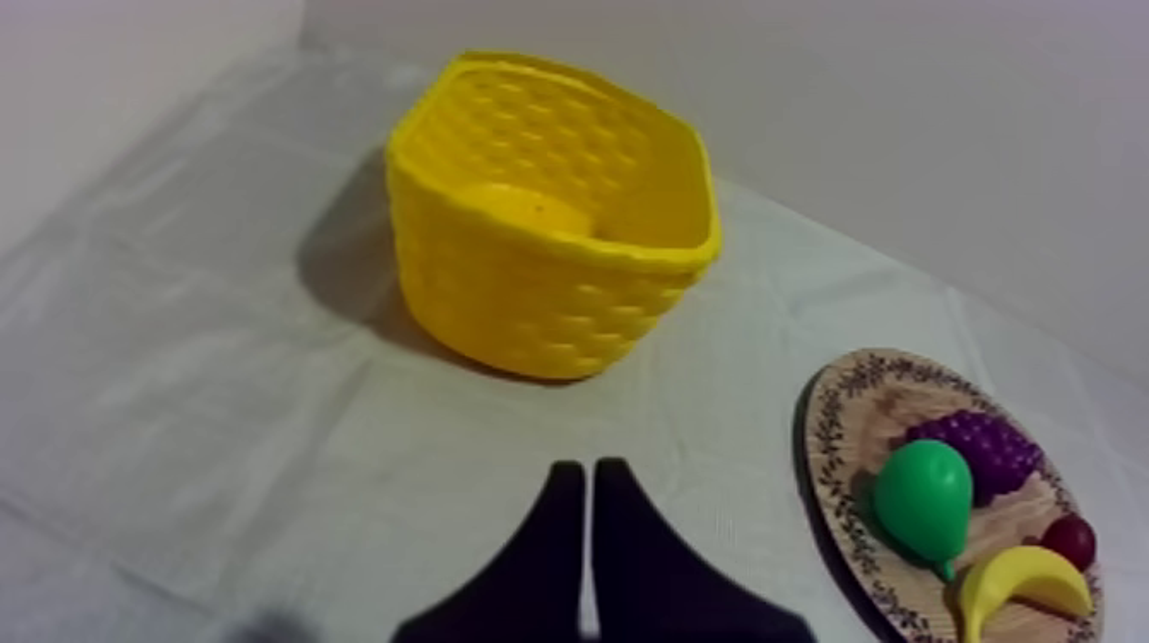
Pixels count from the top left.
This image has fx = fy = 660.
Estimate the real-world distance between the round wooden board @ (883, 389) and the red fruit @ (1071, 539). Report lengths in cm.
That's roughly 20.1 cm.

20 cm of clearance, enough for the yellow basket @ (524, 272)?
yes

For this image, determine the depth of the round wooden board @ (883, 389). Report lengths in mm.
Estimated at 487 mm.

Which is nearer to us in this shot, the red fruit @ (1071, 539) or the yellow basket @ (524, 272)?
The yellow basket is in front.

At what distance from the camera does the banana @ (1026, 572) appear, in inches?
That's 13.6 in.

